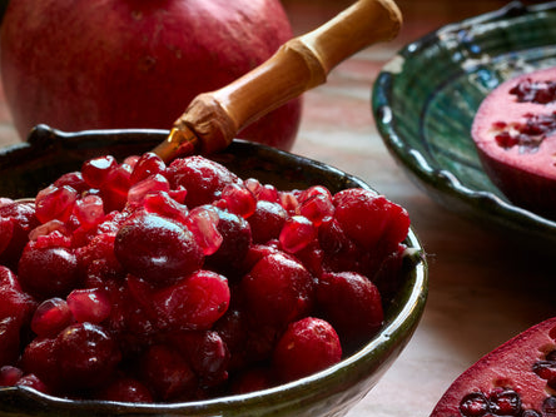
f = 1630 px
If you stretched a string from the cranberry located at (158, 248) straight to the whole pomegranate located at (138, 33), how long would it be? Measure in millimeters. 163 mm
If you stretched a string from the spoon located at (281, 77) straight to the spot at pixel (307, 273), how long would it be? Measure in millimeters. 85 mm
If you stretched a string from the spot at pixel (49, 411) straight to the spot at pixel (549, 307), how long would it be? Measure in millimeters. 179 mm
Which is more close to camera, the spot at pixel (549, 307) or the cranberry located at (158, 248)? The cranberry located at (158, 248)
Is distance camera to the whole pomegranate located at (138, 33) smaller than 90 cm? Yes
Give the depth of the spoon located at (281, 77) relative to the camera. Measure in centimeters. 42.0 cm
